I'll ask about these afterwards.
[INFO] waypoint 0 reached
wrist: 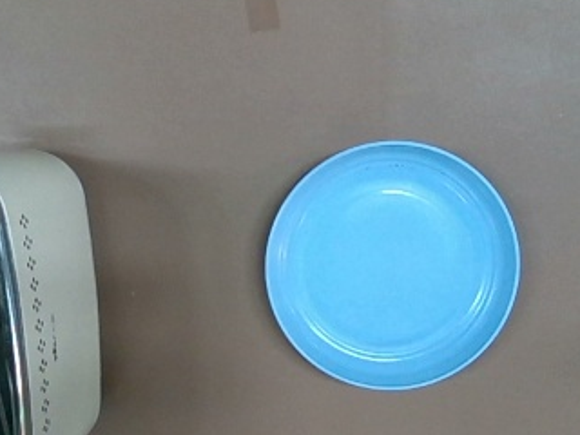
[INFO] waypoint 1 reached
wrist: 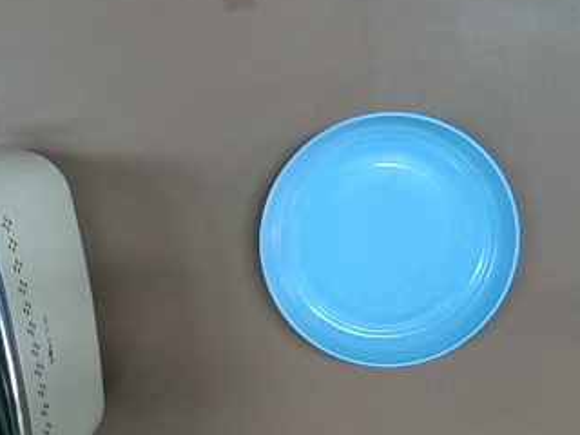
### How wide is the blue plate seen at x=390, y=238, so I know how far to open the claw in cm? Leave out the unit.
20.1

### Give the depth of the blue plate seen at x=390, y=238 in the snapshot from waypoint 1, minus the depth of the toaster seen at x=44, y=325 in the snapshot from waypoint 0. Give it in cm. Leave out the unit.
10.5

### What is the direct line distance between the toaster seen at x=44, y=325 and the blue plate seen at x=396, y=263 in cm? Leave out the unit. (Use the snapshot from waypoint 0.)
27.6

